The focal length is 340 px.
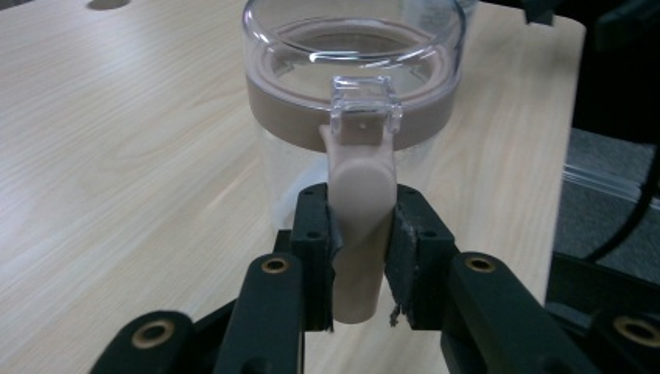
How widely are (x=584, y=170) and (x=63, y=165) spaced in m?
1.316

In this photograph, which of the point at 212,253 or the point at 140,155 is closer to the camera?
the point at 212,253

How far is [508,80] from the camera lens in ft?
0.985

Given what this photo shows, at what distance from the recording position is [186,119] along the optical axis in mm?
253

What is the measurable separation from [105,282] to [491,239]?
20.1 cm

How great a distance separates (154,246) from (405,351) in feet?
0.444

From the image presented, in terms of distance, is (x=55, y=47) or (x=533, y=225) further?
(x=55, y=47)

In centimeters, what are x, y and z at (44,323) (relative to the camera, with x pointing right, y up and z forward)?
(-12.8, -6.1, 15.0)

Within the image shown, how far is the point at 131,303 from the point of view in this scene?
0.516 feet

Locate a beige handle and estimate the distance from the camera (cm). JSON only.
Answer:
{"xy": [358, 234], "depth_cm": 8.8}

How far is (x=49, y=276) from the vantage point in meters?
0.166

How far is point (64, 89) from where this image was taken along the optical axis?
0.912 ft

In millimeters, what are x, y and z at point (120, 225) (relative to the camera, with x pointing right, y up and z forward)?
(-117, -21, 187)

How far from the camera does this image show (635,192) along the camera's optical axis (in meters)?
1.028

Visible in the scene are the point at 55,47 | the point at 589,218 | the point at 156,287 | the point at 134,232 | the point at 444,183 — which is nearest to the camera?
the point at 156,287

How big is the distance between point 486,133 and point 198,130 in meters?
0.211

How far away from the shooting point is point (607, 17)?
223mm

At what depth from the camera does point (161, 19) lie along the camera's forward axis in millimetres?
381
